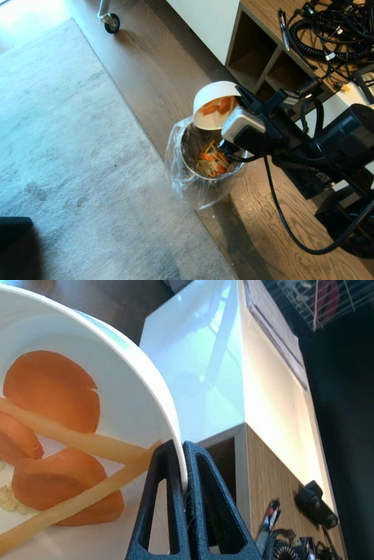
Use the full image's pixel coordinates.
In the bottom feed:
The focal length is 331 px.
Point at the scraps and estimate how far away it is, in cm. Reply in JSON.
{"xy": [50, 393], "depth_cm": 14.7}
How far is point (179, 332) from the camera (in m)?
0.838
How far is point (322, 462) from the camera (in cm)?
70.9
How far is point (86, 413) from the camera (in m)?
0.148
